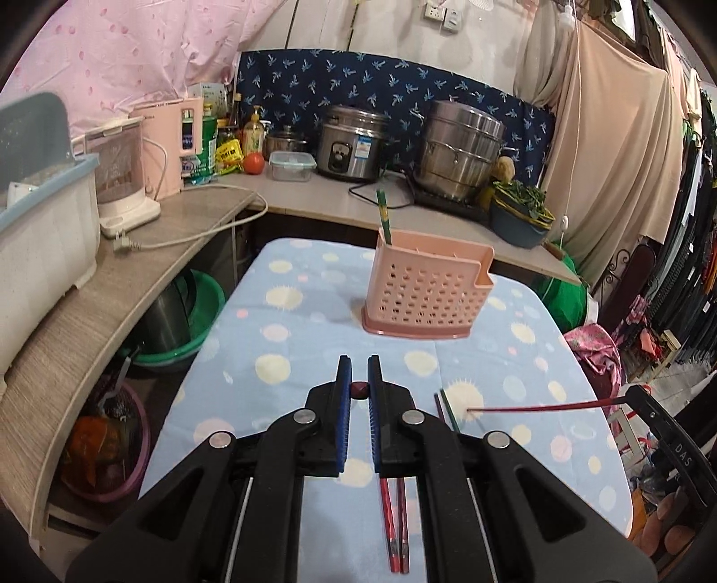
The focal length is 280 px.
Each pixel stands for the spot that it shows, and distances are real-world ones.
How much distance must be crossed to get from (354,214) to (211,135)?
1.593 ft

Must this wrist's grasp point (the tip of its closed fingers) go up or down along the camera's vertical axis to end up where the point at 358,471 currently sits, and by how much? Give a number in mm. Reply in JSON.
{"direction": "down", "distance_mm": 151}

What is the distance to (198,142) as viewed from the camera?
516 mm

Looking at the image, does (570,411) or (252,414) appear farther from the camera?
(570,411)

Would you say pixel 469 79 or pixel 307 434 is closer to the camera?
pixel 307 434

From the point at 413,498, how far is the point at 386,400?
0.228 meters

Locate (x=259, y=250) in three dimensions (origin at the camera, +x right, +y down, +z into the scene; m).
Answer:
(-0.325, -0.130, 0.848)

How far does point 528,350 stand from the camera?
1.405 feet

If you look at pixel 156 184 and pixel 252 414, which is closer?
pixel 252 414

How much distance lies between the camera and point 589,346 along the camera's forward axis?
2.668ft

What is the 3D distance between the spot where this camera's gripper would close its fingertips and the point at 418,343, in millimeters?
295

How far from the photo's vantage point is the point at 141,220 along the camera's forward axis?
0.398 meters

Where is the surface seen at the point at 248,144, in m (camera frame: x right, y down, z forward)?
(-0.417, -0.548, 0.868)

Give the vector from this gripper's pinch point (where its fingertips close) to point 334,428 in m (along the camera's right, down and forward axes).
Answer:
(-0.007, 0.005, -0.057)

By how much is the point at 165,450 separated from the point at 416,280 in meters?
0.368

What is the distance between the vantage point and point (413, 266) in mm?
341

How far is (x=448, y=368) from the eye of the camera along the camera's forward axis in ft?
1.226

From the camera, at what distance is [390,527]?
0.192 metres

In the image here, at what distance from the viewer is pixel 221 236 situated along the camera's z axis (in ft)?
2.136

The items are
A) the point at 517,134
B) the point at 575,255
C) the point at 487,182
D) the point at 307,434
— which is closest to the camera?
the point at 307,434

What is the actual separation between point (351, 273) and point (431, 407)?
296mm

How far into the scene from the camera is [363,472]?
24.1 cm

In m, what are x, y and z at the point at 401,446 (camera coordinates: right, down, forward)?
(0.012, 0.043, 0.067)

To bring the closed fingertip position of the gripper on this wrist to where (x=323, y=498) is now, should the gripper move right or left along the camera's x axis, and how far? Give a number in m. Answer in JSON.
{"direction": "left", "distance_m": 0.035}

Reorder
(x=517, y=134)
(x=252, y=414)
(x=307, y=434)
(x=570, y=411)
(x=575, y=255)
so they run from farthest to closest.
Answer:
(x=575, y=255) > (x=517, y=134) > (x=570, y=411) > (x=252, y=414) > (x=307, y=434)

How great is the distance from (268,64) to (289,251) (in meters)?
0.954

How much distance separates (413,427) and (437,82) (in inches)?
48.22
